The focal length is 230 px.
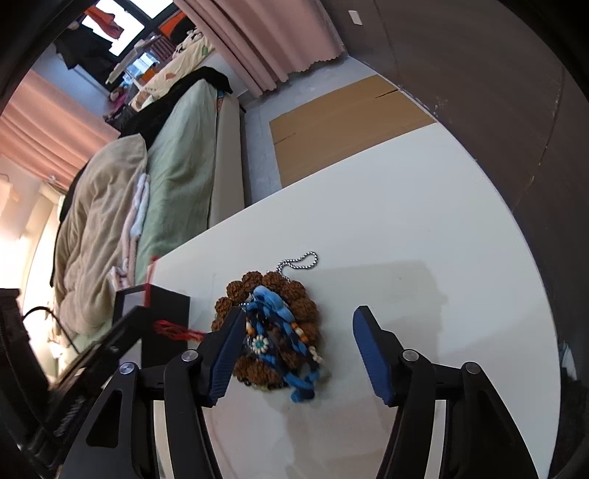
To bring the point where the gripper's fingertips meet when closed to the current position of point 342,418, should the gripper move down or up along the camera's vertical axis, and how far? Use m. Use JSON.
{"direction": "down", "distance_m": 0.078}

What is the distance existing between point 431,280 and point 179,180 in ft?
1.82

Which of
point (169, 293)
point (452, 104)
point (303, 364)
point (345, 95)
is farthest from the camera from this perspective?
point (345, 95)

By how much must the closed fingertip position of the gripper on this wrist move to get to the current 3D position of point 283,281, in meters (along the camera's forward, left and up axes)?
(0.041, 0.012, 0.015)

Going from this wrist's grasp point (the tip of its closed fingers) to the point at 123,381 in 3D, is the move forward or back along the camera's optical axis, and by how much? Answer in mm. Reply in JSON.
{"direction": "back", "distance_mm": 77}

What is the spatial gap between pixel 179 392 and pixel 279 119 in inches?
49.95

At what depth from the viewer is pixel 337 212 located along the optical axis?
18.5cm

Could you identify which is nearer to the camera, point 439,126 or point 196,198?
point 439,126

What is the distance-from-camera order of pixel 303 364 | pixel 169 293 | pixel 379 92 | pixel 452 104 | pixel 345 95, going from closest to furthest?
pixel 303 364, pixel 169 293, pixel 452 104, pixel 379 92, pixel 345 95

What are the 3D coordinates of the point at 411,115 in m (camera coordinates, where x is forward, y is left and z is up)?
(0.693, -0.450, 0.544)

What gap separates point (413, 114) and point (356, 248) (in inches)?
34.04

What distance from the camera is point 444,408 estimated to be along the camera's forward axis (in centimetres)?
9.7

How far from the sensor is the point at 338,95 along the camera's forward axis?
92.8 centimetres

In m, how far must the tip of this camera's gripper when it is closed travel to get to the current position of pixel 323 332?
0.04

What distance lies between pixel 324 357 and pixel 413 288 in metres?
0.08

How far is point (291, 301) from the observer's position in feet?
0.53

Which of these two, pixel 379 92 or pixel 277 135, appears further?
pixel 277 135

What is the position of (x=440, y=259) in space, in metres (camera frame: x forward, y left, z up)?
(0.133, -0.097, -0.004)

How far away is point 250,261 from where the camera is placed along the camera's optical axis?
0.692ft

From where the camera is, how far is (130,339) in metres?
0.11

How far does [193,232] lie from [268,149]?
0.70m

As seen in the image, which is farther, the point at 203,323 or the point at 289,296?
the point at 203,323

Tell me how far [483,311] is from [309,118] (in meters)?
1.09

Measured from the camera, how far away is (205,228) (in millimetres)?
518

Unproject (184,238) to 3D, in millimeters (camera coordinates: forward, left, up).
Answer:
(431, 237, 32)

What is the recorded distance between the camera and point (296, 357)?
0.14 m

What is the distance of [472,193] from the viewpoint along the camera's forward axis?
5.16 inches
